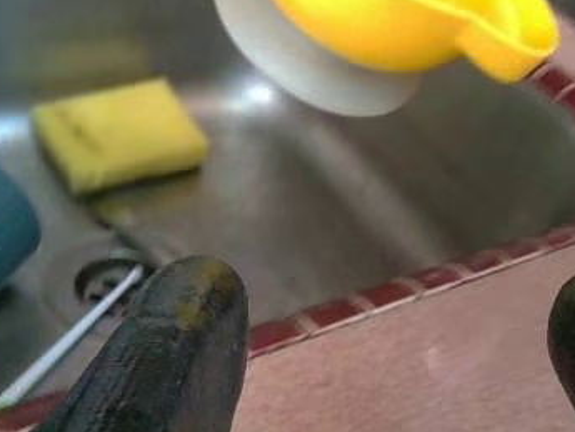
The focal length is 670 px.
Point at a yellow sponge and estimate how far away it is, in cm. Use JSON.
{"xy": [124, 134], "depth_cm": 43.4}
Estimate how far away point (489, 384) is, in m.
0.180
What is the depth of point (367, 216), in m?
0.460
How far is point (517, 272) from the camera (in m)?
0.219
